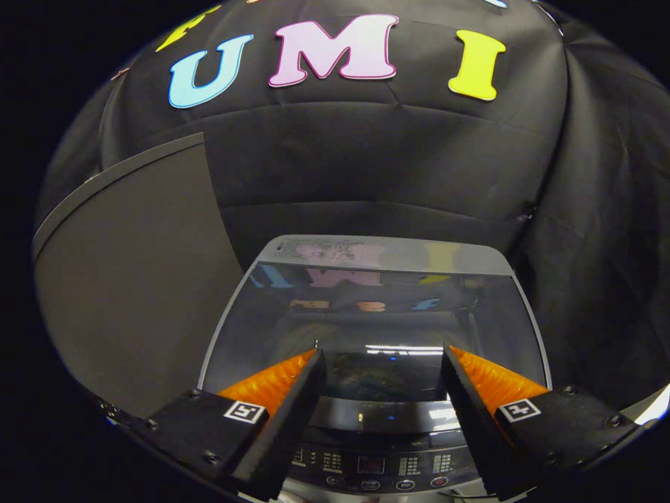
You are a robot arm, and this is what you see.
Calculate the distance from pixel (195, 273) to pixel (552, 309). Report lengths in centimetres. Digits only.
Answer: 97.2
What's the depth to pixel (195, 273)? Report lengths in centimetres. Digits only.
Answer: 25.2
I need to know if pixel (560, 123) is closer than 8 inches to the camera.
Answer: no
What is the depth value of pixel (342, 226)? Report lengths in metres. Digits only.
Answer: 0.774
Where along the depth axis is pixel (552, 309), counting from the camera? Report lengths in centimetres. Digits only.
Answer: 55.7
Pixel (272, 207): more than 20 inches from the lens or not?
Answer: yes
